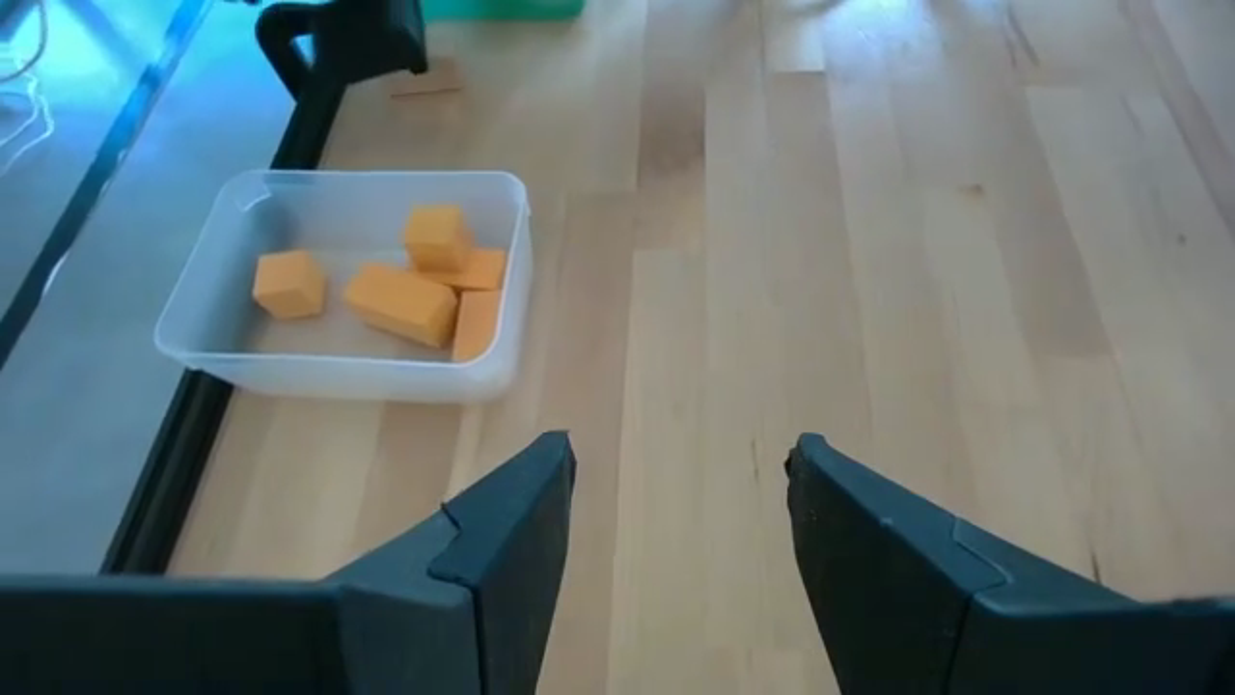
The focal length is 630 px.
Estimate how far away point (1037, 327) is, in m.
0.371
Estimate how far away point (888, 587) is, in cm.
7.1
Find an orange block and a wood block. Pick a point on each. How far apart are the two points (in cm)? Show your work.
Orange block: pixel (406, 305), depth ≈ 37.9 cm
Wood block: pixel (435, 232), depth ≈ 37.9 cm
Offset across the image ≈ 4.8 cm
Depth offset = 37.9 − 37.9 = 0.0 cm
Total distance = √(offset across the image² + depth offset²) = √(4.8² + 0.0²) = 4.8 cm
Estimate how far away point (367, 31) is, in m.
0.377
